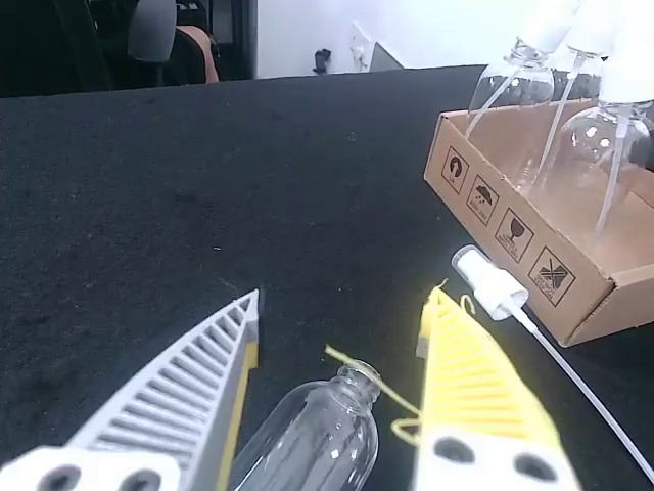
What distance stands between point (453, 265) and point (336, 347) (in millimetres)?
104

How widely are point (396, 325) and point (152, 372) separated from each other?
0.636 feet

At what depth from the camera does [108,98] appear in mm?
469

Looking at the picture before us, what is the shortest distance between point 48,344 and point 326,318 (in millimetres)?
151

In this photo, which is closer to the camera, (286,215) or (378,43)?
(286,215)

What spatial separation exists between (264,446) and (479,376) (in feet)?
0.466

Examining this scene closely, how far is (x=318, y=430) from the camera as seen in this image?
0.693 feet

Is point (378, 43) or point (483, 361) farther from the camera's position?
point (378, 43)

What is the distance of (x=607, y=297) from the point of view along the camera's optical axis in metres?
0.224

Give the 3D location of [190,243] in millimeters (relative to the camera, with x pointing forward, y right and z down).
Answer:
(313, -82, 3)

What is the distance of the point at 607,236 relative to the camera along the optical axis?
0.343 meters

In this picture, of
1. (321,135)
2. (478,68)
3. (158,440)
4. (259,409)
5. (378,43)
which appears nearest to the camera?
(158,440)

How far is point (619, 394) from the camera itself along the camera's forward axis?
0.788 feet

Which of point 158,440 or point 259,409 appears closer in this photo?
point 158,440

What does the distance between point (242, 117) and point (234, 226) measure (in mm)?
168

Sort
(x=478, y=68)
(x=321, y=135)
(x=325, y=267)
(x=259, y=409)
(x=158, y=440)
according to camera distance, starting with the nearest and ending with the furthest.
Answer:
(x=158, y=440), (x=259, y=409), (x=325, y=267), (x=321, y=135), (x=478, y=68)

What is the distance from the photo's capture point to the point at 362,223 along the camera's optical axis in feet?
1.114

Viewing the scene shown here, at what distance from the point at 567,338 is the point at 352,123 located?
0.285 metres

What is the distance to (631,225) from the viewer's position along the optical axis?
35.4 centimetres

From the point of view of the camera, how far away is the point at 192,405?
8.9 centimetres

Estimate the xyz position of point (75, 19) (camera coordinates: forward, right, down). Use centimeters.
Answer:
(66.0, -33.7, -31.1)

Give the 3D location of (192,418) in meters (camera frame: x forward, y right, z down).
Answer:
(0.086, -0.022, 0.033)

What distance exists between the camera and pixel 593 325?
0.802ft
